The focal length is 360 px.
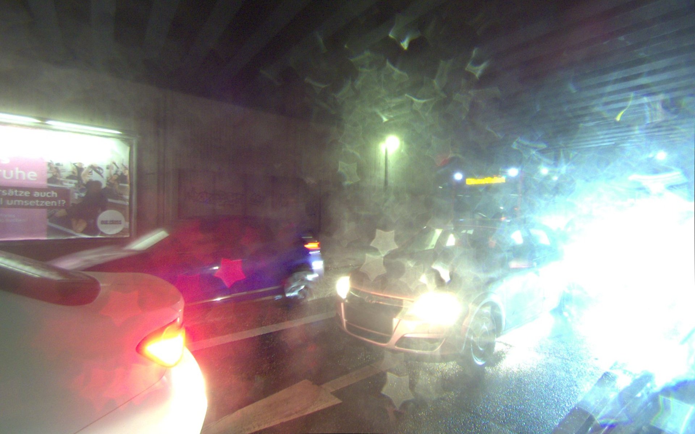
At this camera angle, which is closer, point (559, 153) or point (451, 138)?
point (451, 138)

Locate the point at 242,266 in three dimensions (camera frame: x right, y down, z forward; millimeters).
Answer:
(-1467, 763, 5274)

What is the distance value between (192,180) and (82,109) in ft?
10.2

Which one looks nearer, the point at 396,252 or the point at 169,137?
the point at 396,252

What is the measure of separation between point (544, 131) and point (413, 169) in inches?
254

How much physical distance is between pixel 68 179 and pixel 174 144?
2.73 meters

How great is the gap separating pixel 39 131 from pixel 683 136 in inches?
995

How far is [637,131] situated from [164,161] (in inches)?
790

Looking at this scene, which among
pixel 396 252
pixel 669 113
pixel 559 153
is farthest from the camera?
pixel 559 153

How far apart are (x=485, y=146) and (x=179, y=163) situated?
55.9ft

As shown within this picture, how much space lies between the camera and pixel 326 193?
14264 millimetres

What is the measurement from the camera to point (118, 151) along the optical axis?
30.9 feet

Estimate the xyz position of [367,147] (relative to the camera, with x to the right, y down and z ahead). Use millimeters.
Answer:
(1101, -2749, 15789)

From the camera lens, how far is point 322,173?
14119 mm

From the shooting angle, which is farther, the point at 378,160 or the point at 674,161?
the point at 674,161

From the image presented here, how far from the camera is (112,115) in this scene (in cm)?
939

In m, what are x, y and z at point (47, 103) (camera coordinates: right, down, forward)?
(-7.00, -2.48, 8.50)

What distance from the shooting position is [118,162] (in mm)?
9418

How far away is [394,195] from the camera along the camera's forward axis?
56.0 ft

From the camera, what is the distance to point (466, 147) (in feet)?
70.2

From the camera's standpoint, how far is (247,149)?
12.0 metres

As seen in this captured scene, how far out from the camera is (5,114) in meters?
7.56

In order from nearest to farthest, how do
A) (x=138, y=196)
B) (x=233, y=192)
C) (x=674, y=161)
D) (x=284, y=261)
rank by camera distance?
1. (x=284, y=261)
2. (x=138, y=196)
3. (x=233, y=192)
4. (x=674, y=161)
